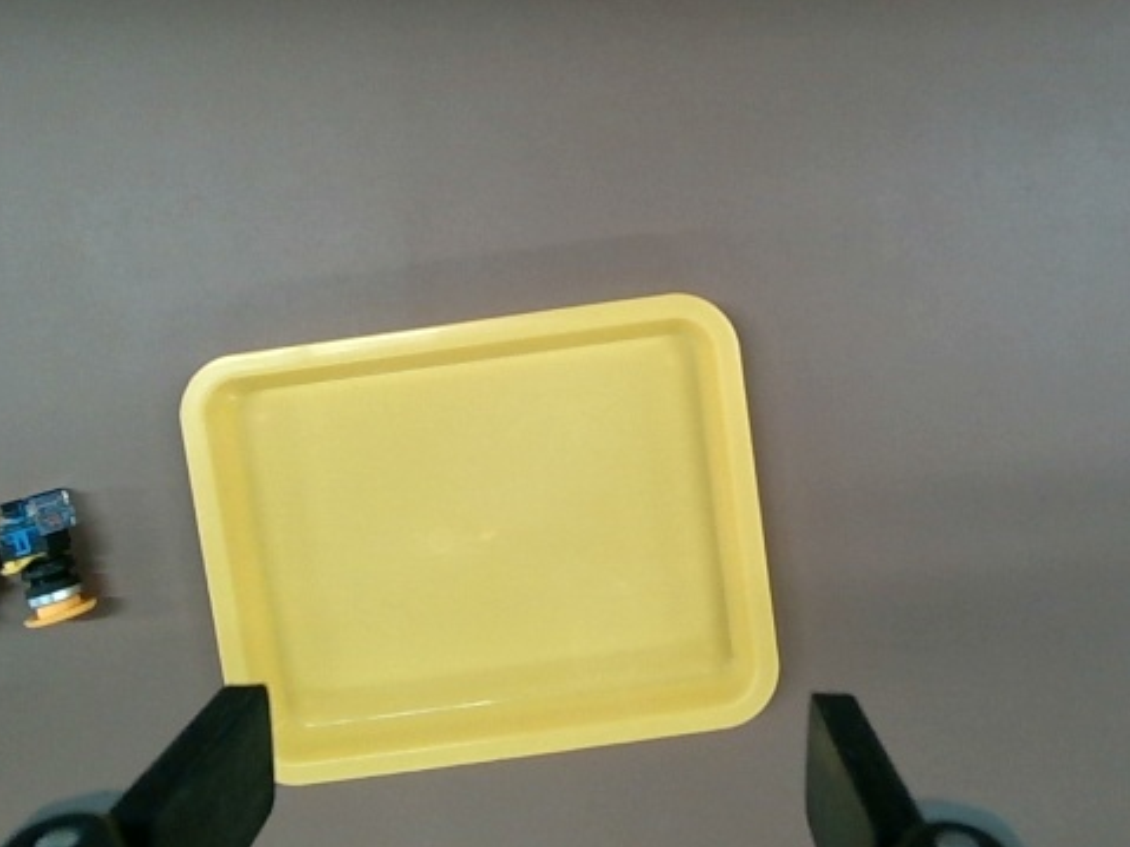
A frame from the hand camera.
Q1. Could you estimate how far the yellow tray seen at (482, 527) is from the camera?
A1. 570 millimeters

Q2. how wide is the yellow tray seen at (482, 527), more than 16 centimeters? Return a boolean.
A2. True

